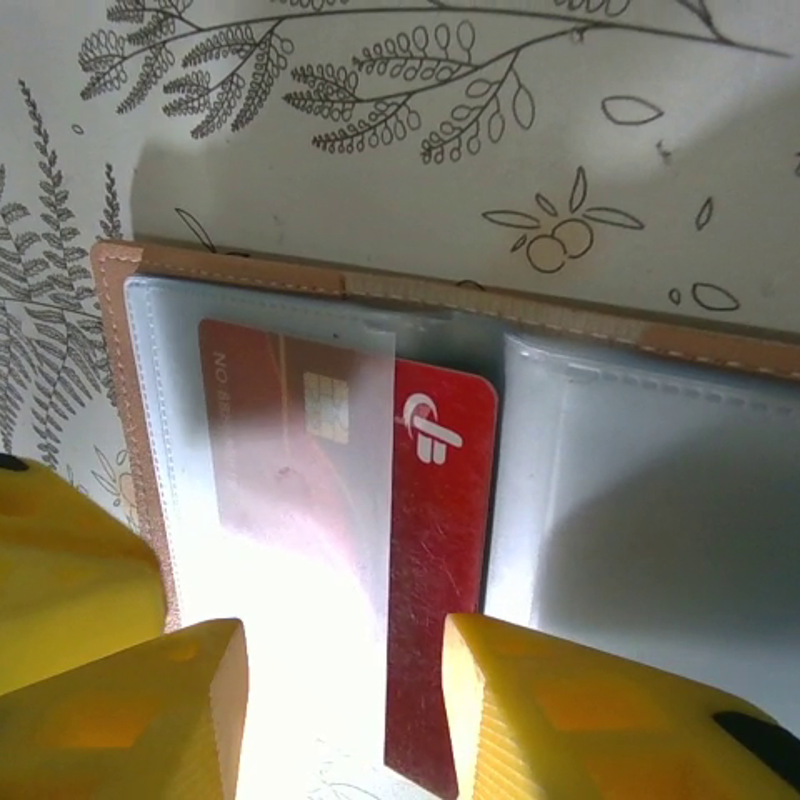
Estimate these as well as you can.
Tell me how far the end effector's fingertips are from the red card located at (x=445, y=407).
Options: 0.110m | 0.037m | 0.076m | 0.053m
0.037m
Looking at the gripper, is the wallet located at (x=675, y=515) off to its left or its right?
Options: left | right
right
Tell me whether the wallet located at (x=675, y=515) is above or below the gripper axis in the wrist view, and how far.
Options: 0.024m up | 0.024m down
0.024m up
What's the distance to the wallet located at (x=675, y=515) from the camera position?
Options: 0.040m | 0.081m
0.081m
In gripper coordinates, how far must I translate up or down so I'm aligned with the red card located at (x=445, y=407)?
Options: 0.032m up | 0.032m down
0.032m up
